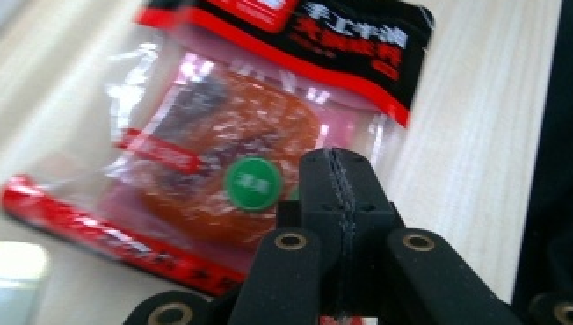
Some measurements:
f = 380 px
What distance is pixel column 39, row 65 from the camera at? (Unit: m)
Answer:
0.151
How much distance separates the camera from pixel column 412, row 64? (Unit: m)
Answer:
0.159
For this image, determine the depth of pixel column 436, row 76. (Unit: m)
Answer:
0.169
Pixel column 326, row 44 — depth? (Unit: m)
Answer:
0.153
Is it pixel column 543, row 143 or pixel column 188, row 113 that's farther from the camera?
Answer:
pixel column 543, row 143
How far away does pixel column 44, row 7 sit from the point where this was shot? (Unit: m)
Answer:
0.160
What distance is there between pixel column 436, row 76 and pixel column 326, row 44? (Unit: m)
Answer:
0.055
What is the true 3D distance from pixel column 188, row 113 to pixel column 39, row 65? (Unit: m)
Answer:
0.068
